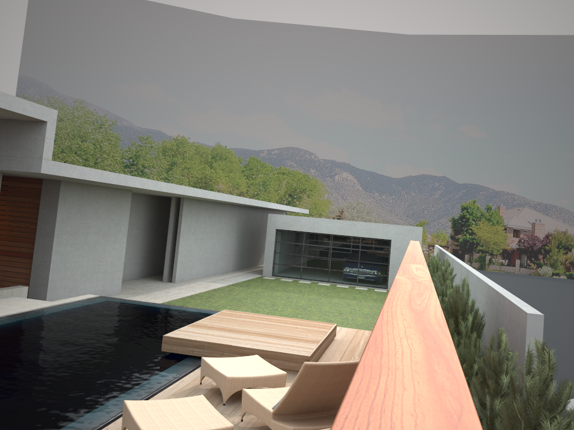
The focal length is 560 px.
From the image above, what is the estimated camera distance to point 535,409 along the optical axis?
135 inches

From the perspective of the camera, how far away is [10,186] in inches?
533

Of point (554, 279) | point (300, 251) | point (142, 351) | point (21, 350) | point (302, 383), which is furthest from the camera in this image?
point (554, 279)

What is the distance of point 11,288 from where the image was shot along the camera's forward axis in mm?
11782

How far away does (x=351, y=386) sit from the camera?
0.70m

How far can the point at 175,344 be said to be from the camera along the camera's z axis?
24.9 feet

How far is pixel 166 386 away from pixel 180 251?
45.1ft

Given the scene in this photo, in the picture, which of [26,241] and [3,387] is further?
[26,241]

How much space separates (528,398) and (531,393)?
0.05 m

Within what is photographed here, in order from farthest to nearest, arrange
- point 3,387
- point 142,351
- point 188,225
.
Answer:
point 188,225, point 142,351, point 3,387

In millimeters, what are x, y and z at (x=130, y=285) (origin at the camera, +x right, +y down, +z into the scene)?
(-4975, 2233, 18152)

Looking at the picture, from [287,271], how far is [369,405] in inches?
969

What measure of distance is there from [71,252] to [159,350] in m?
6.80

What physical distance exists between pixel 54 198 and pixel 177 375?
7754 millimetres

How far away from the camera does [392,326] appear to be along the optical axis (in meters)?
1.15

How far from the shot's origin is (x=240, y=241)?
26.6 meters

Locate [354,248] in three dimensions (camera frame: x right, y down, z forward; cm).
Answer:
(293, 144, 2450)

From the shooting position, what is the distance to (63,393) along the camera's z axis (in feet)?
19.1

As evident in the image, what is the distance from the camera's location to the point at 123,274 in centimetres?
1918

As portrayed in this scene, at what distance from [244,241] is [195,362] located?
1988 cm

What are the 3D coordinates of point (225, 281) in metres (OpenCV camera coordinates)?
(-2.33, 2.52, 21.57)

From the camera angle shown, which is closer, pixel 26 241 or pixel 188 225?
pixel 26 241
